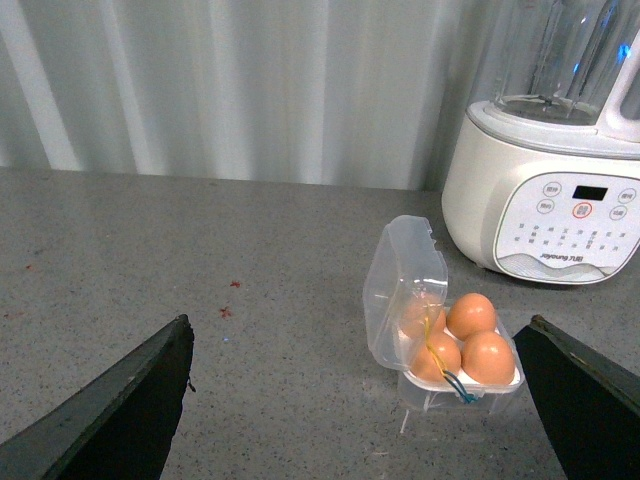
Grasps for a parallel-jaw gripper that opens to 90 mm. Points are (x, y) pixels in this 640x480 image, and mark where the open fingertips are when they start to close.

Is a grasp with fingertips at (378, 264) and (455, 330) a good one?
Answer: No

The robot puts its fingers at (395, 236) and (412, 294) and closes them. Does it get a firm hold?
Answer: No

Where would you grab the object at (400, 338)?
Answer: [[353, 281], [465, 288]]

